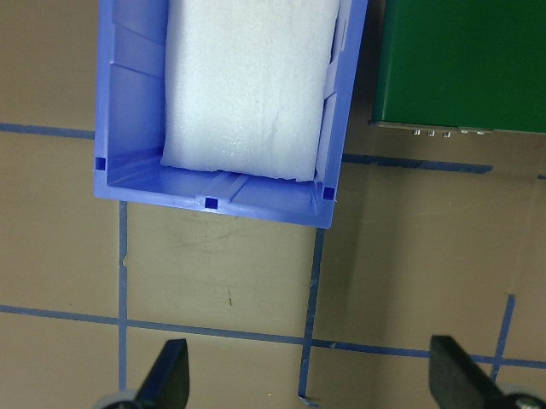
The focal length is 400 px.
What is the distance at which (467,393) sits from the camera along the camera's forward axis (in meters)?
0.111

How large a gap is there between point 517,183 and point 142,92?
0.423m

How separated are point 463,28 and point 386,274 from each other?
285mm

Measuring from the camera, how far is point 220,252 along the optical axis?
0.501 meters

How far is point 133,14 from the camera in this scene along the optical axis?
34.7 centimetres

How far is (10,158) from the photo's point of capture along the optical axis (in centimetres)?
48.6

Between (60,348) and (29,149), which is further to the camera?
(60,348)

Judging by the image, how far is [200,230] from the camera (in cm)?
49.5

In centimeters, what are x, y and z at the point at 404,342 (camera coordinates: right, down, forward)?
(16.2, 18.1, 51.9)

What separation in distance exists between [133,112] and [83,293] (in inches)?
11.16

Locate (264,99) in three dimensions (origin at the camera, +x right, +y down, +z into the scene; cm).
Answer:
(-1.7, -11.2, 42.4)

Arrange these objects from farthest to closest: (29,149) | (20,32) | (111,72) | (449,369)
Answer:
(29,149)
(20,32)
(111,72)
(449,369)

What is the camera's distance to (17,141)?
1.575ft

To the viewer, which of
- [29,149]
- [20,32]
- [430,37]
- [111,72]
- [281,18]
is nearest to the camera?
[111,72]

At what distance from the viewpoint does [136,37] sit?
358 millimetres

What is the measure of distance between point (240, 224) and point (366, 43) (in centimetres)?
25.2

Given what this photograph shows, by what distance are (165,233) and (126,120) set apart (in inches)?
6.95

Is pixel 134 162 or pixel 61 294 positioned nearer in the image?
pixel 134 162

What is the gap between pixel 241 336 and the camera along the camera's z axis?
0.529 metres

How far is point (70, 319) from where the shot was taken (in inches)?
21.15

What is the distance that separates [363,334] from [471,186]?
22.9 centimetres

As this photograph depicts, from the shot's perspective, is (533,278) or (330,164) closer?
(330,164)

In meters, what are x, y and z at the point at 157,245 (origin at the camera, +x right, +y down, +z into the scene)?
(-0.155, 0.052, 0.503)
